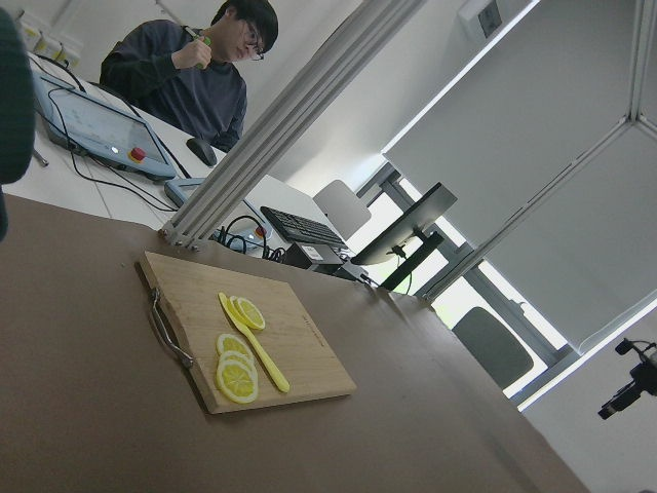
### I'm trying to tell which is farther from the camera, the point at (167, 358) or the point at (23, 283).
The point at (167, 358)

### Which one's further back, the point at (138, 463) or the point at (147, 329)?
The point at (147, 329)

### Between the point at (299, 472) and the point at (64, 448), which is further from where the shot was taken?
The point at (299, 472)

